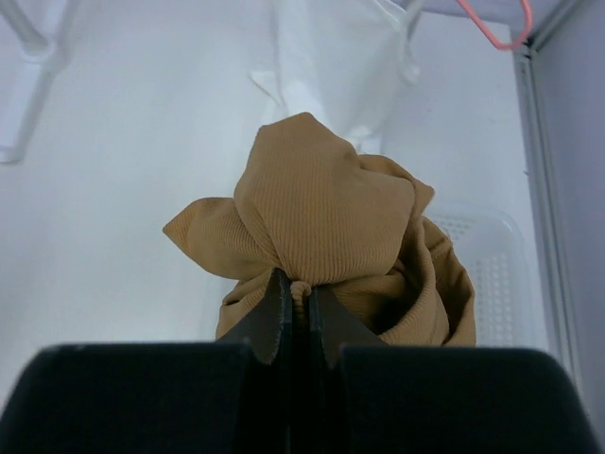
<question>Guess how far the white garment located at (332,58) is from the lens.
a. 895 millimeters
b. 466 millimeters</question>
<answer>b.</answer>
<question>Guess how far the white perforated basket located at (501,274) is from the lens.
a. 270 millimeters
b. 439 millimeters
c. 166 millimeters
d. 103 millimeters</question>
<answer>b.</answer>
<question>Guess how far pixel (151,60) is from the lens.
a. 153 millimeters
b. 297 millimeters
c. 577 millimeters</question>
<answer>c.</answer>
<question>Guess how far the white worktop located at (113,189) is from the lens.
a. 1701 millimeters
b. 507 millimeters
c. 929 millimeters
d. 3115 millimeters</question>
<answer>b.</answer>
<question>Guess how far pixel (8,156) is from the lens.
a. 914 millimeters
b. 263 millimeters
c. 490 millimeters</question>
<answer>c.</answer>
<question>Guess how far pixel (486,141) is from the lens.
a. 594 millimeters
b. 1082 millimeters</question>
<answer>a.</answer>
